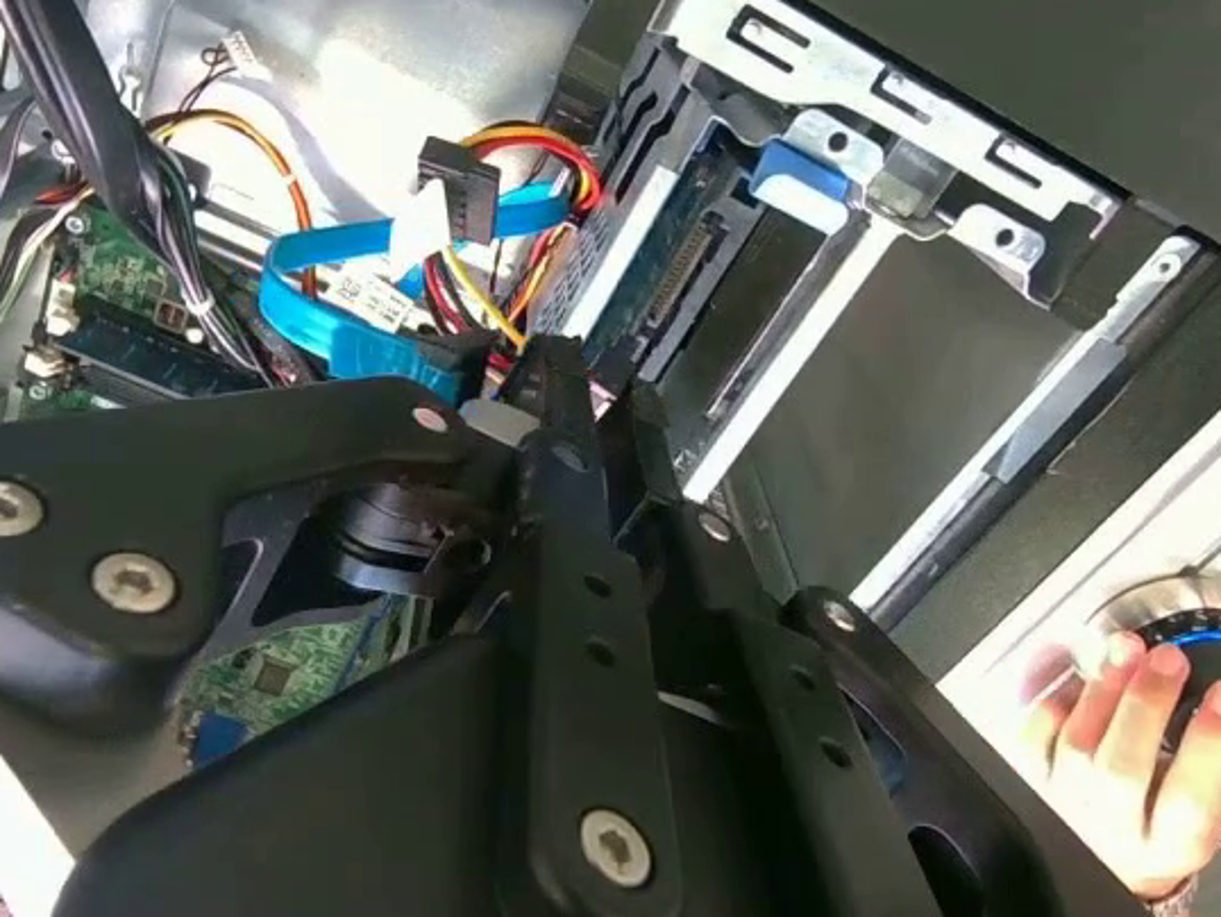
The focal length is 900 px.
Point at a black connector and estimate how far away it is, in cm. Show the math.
Pixel: (473, 184)
Edges: (453, 237), (461, 146)
Size in pixels = sqrt((461 - 453)**2 + (237 - 146)**2) = 91 px
Actual size ~ 1.7 cm
Depth = focal length * actual size / size in pixels = 900 * 1.7 / 91 = 16.8 cm
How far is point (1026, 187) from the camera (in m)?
0.143
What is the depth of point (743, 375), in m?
0.181
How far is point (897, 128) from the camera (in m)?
0.139
